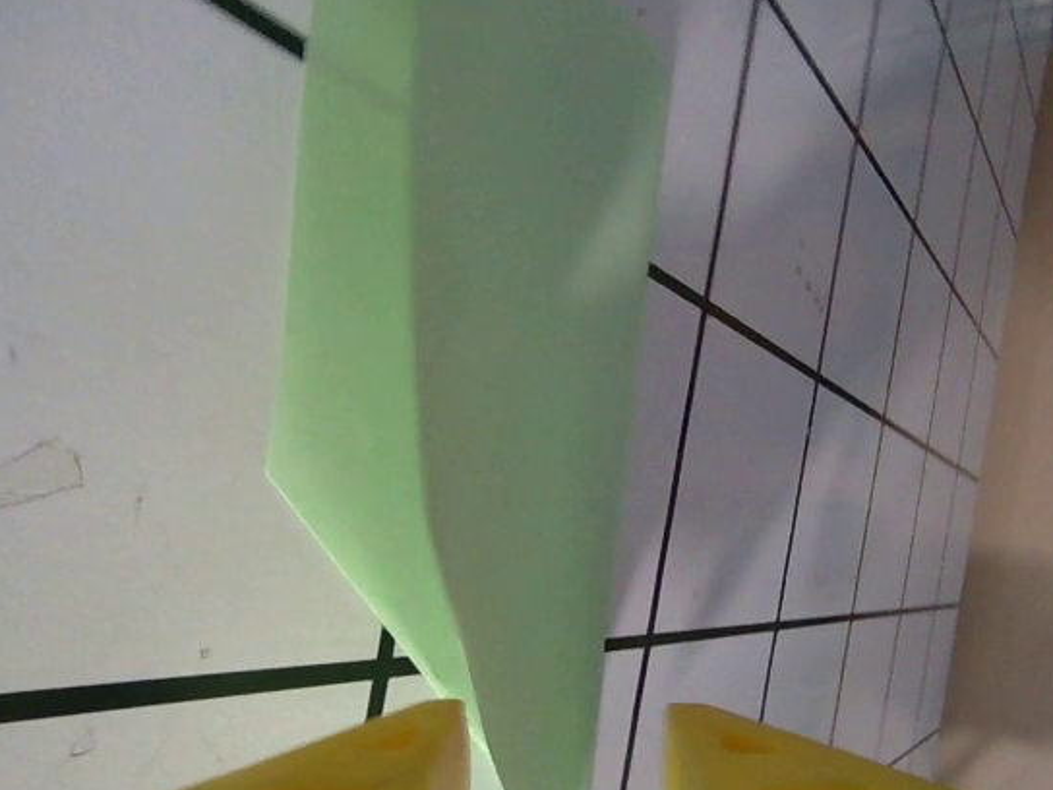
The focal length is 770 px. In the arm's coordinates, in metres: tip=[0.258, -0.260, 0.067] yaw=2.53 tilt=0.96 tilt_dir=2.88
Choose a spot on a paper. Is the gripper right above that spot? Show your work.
Paper: at (482, 126)
Spot straight below the gripper: (286, 628)
Offset right in the image ~ 0.048 m
Offset up in the image ~ 0.089 m
Image right, in the arm's axes = (cos(yaw), sin(yaw)) = (cos(2.53), sin(2.53)) = (-0.819, 0.574)
Image up, in the arm's axes = (-sin(yaw), cos(yaw)) = (-0.574, -0.819)
Move = offset right * image right + offset up * image up = 0.048 * (-0.819, 0.574) + 0.089 * (-0.574, -0.819) = (-0.090, -0.045) m
Goal = tip + move = (0.258, -0.260) + (-0.090, -0.045) = (0.168, -0.305) m
Length of the move = sqrt((-0.090)**2 + (-0.045)**2) = 0.101 m
Lined up (within 0.02 m)? 0.101 >= 0.02, so no
